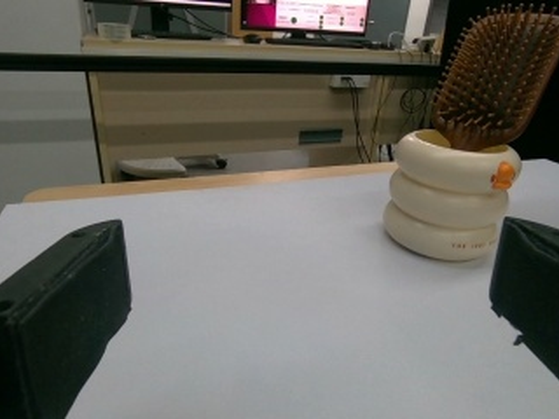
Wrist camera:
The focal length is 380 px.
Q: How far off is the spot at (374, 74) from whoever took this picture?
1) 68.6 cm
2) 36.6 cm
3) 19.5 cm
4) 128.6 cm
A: 4)
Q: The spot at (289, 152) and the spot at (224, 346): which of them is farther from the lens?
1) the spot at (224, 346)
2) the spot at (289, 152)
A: 2)
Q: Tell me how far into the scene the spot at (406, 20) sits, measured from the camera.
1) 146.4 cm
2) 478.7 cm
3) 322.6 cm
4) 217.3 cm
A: 3)
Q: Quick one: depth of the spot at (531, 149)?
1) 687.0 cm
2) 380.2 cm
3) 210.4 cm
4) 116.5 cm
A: 4)
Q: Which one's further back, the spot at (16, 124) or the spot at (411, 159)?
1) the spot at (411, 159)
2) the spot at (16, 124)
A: 2)
